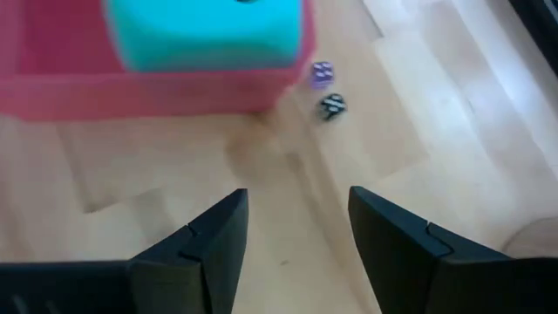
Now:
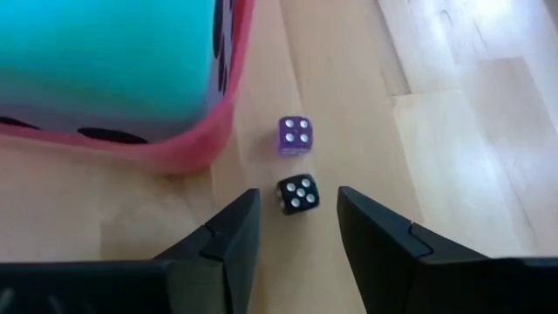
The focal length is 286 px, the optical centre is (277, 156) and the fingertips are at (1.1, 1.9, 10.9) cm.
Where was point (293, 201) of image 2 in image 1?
[330, 108]
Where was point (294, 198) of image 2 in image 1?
[330, 106]
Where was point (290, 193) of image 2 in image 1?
[327, 104]
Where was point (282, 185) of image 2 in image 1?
[322, 101]
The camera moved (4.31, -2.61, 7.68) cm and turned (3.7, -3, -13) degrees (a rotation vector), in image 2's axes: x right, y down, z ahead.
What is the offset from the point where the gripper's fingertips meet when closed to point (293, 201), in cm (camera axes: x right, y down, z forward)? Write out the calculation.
In image 1: (330, 108)
Lens distortion: small
Corrected for the turn = (330, 108) rotated by (-3.7, 3, 13) degrees = (353, 141)
Parallax in x = 353 − 293 = 60 px
Pixels from centre = 353 − 277 = 76 px
Depth = (focal length × move right − pixels from centre × move ahead) ÷ parallax = (286 × 4.31 − 76 × 7.68) ÷ 60 = (1232.66 − 583.68) ÷ 60 = 648.98 ÷ 60 = 10.8 cm
Right of the camera = (x − centre x) × depth ÷ focal length = (293 − 277) × 10.8 ÷ 286 = 0.6 cm
Down from the camera = (y − centre y) × depth ÷ focal length = (201 − 156) × 10.8 ÷ 286 = 1.7 cm
Offset = (right, down, depth) − fingertips = (0.6, 1.7, 10.8) − (1.1, 1.9, 10.9) = (-0.5, -0.2, -0.1) cm
Between the fingers? yes
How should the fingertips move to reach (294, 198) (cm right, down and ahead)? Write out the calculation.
In image 1: (330, 106)
Lens distortion: small
Corrected for the turn = (330, 106) rotated by (-3.7, 3, 13) degrees = (353, 139)
Parallax in x = 353 − 294 = 59 px
Pixels from centre = 353 − 277 = 76 px
Depth = (focal length × move right − pixels from centre × move ahead) ÷ parallax = (286 × 4.31 − 76 × 7.68) ÷ 59 = (1232.66 − 583.68) ÷ 59 = 648.98 ÷ 59 = 11.0 cm
Right of the camera = (x − centre x) × depth ÷ focal length = (294 − 277) × 11.0 ÷ 286 = 0.7 cm
Down from the camera = (y − centre y) × depth ÷ focal length = (198 − 156) × 11.0 ÷ 286 = 1.6 cm
Offset = (right, down, depth) − fingertips = (0.7, 1.6, 11.0) − (1.1, 1.9, 10.9) = (-0.4, -0.3, 0.1) cm
Between the fingers? yes
